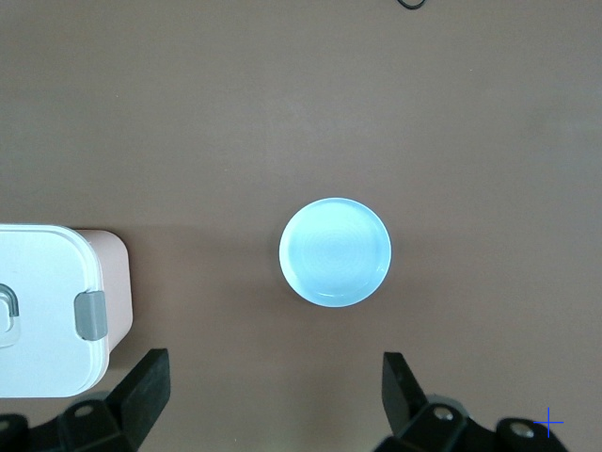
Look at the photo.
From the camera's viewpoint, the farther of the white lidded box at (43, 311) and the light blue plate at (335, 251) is the light blue plate.
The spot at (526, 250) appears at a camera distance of 61 cm.
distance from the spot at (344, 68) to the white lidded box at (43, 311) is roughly 56 cm
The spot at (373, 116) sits 59 cm from the camera.
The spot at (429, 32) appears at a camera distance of 57 cm.
